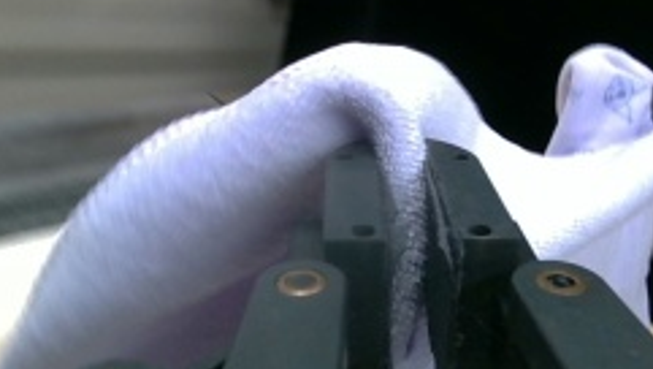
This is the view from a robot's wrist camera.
Which object, the white cloth located at (x=215, y=193) or the surface at (x=624, y=20), has more distance to the camera? Tell me briefly. Probably the surface at (x=624, y=20).
Estimate the camera's range to the surface at (x=375, y=180). Answer in a sentence. I'd estimate 9.6 cm.
Quick check: how far is the surface at (x=375, y=180) from the surface at (x=361, y=131)? Tell me briefly. 2.3 cm or so.
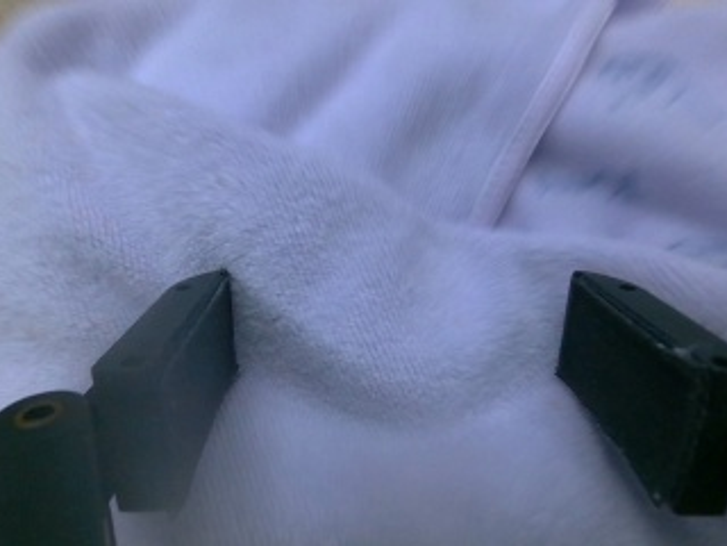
Estimate the camera's range to the surface at (x=44, y=303). Answer in a sentence. I'd estimate 13.1 cm.
Quick check: how far is the surface at (x=48, y=37) from the towel located at (x=362, y=228)? Tell me briefly. 14.9 cm or so.
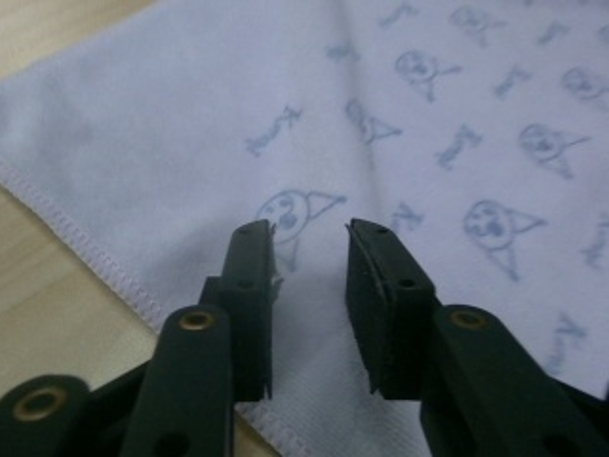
Estimate the camera's range to the surface at (x=322, y=282). Answer in a sentence. I'd estimate 11.2 cm.
Quick check: how far is the stitched hem located at (x=71, y=233) from the surface at (x=512, y=322)? Tell me briefly. 12.7 cm or so.
